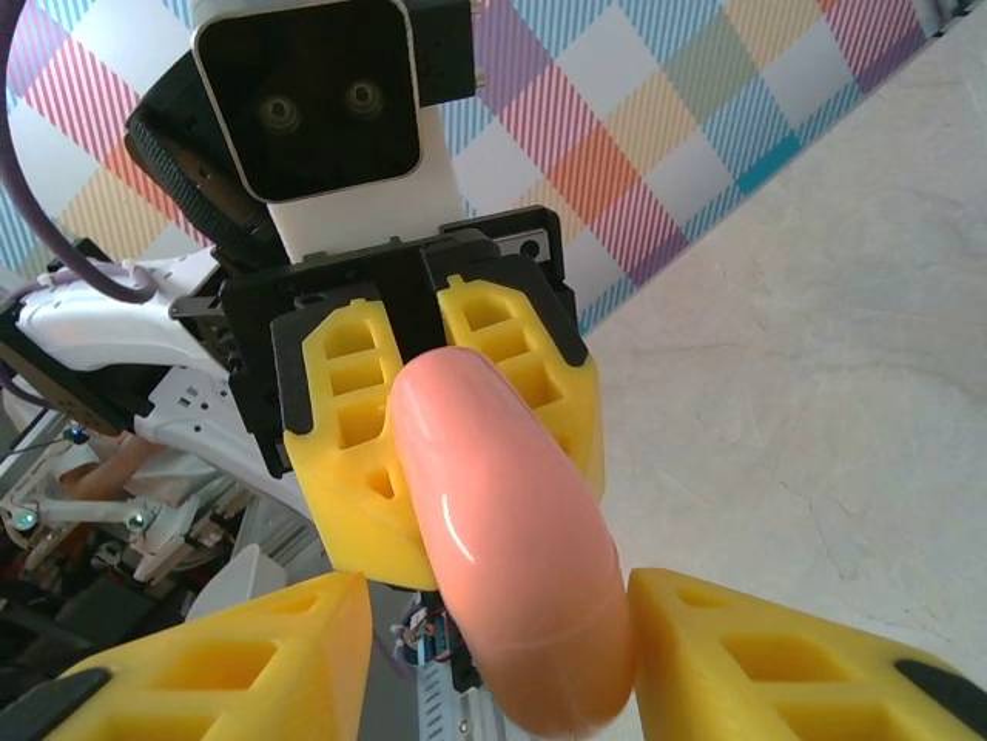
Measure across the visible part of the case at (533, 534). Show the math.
Physical span ≈ 2.2 cm
Edge pixels: (436, 572), (601, 508)
Apparent span = √((601 − 436)² + (572 − 508)²) = 177 px
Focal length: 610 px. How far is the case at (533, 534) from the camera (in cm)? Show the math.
Distance = focal length × physical span ÷ apparent span = 610 × 2.2 ÷ 177 = 7.6 cm
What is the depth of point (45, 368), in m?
0.395
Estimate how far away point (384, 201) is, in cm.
16.5
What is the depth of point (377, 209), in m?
0.166
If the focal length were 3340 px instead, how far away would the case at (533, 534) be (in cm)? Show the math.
Distance = focal length × physical span ÷ apparent span = 3340 × 2.2 ÷ 177 = 41.5 cm
